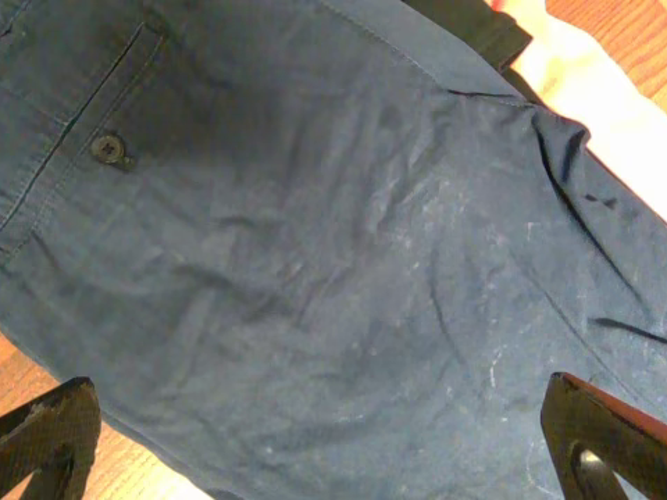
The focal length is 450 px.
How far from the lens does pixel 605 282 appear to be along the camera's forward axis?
283 mm

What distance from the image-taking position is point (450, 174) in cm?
26.2

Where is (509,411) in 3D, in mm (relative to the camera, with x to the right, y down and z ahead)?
(103, 95, 268)

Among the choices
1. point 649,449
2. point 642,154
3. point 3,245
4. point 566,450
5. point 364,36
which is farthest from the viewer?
point 642,154

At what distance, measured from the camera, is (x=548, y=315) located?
273 mm

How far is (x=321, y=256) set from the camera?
0.251 m

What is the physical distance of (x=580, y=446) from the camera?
0.275 feet

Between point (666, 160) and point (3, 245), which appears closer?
point (3, 245)

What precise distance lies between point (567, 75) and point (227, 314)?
10.33 inches

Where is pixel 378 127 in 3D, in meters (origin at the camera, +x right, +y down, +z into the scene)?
(0.025, -0.070, 0.256)

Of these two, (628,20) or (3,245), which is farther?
(628,20)

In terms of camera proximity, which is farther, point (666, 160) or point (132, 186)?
point (666, 160)

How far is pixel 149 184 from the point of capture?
0.238 m

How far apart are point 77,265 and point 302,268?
0.119 meters

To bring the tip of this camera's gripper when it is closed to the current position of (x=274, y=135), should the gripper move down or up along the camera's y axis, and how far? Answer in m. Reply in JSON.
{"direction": "up", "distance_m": 0.098}

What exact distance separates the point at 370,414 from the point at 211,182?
157 mm

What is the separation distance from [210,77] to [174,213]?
0.078 m

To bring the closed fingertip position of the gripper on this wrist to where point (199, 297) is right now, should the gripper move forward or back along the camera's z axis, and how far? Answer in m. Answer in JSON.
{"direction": "forward", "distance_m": 0.146}

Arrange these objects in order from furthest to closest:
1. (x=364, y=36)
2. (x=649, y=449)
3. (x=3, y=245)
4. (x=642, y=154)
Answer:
(x=642, y=154) > (x=364, y=36) > (x=3, y=245) > (x=649, y=449)

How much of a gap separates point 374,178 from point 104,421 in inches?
7.68

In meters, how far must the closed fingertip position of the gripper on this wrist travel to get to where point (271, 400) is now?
0.161

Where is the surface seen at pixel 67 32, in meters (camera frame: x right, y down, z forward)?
(-0.142, -0.116, 0.233)

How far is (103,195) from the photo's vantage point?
0.234m

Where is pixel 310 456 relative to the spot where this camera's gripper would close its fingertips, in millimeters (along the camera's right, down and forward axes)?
(-9, 80, 154)

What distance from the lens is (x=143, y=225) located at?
23.7cm

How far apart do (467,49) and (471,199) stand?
0.282 ft

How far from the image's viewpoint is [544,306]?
0.896 feet
